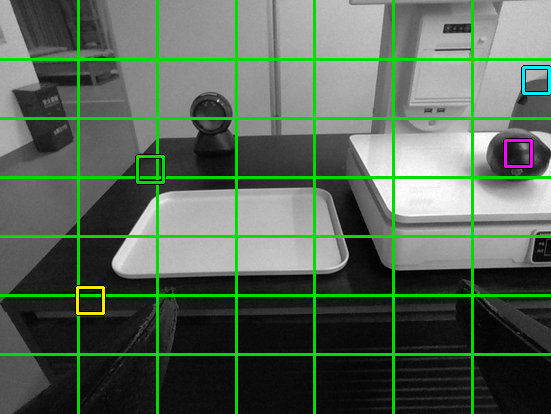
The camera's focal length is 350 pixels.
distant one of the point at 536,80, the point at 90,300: the point at 536,80
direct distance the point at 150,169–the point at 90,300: 38.5 centimeters
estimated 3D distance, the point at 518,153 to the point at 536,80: 46.9 centimeters
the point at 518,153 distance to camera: 41.1 centimeters
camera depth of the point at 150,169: 73.2 centimeters
